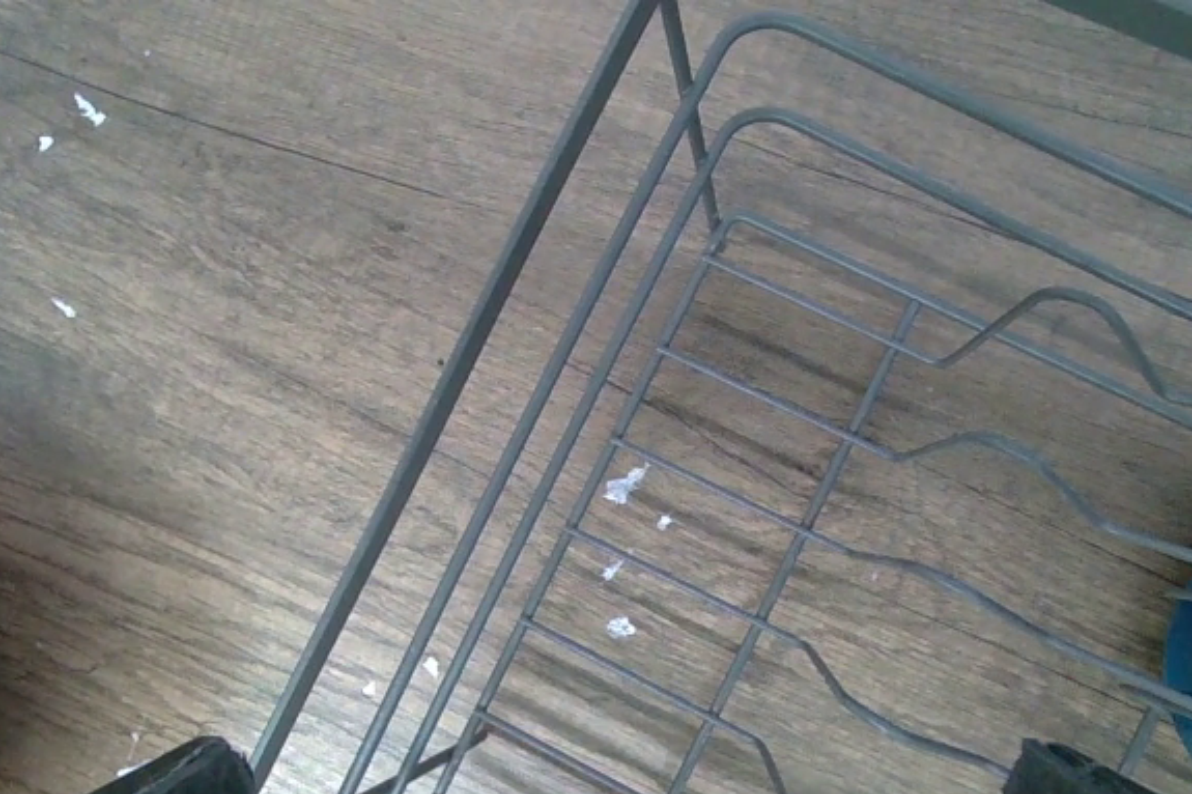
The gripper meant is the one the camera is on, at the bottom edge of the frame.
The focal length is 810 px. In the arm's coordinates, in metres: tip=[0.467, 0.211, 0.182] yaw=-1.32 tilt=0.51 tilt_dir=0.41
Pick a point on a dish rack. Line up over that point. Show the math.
Dish rack: pixel (1128, 382)
Where the gripper would land: (672, 642)
Error right in the image ≈ 0.139 m
Error up in the image ≈ 0.080 m
Image right, in the arm's axes = (cos(yaw), sin(yaw)) = (cos(-1.32), sin(-1.32)) = (0.248, -0.969)
Image up, in the arm's axes = (-sin(yaw), cos(yaw)) = (0.969, 0.248)
Move = error right × image right + error up × image up = 0.139 × (0.248, -0.969) + 0.080 × (0.969, 0.248) = (0.112, -0.115) m
New position = tip + move = (0.467, 0.211) + (0.112, -0.115) = (0.579, 0.096) m
Length of the move = √(0.112² + (-0.115)²) = 0.161 m
Already lined up (within 0.02 m)? 0.161 ≥ 0.02, so no
